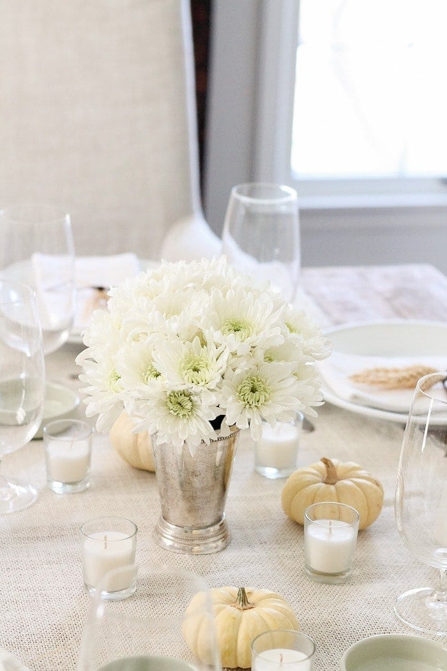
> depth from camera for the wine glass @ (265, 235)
52.3 in.
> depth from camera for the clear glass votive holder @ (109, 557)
38.0 in.
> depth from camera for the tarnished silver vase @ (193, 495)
41.0 in.
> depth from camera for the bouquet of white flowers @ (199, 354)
38.2 in.
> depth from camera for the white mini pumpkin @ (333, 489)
42.6 in.
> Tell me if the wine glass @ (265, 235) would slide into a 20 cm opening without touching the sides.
Yes.
